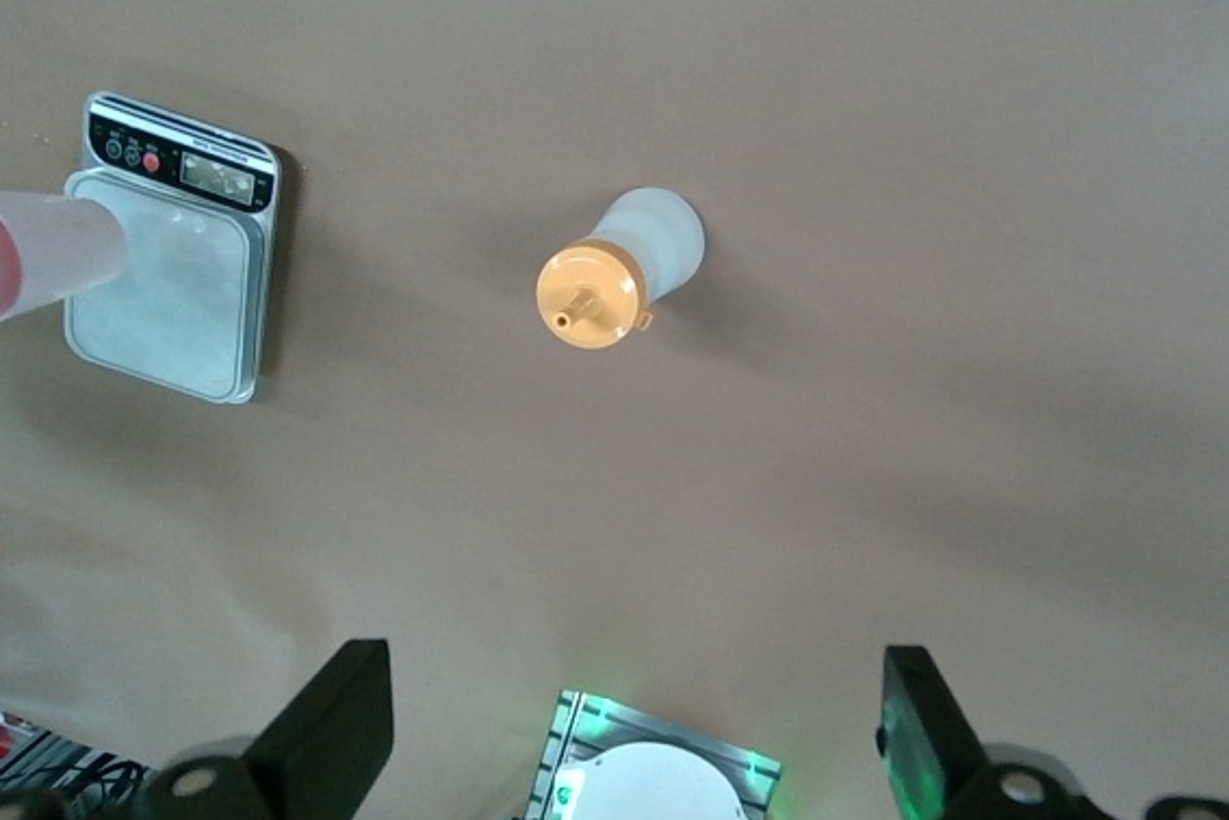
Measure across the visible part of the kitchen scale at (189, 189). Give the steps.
True size ≈ 19.8 cm
Edges: (152, 380), (180, 115)
Size in pixels = √((180 - 152)² + (380 - 115)²) = 266 px
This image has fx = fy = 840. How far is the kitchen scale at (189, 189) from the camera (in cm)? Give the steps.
Depth = focal length · true size / size in pixels = 840 · 19.8 / 266 = 62.5 cm
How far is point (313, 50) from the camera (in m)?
0.563
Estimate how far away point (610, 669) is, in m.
0.691
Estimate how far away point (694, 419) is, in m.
0.605
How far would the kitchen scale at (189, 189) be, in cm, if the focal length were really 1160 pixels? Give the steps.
Depth = focal length · true size / size in pixels = 1160 · 19.8 / 266 = 86.3 cm
